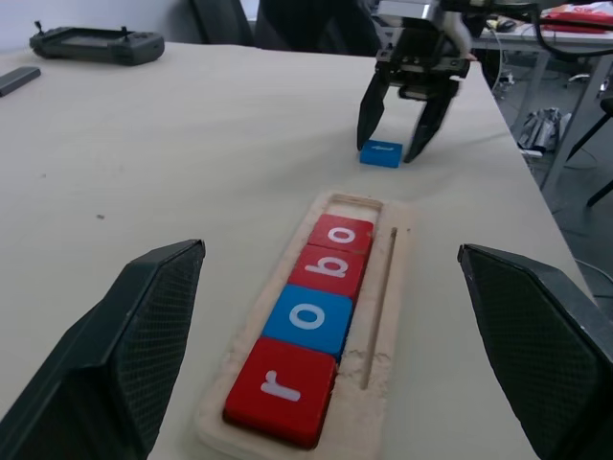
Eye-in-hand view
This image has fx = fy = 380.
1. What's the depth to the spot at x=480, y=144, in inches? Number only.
12.6
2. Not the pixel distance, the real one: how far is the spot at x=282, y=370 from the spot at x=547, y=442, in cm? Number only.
8.2
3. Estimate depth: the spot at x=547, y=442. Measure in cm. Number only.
6.6
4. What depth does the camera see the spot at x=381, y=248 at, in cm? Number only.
19.7
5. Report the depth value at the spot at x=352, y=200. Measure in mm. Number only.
241
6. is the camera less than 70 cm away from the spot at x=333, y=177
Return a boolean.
True
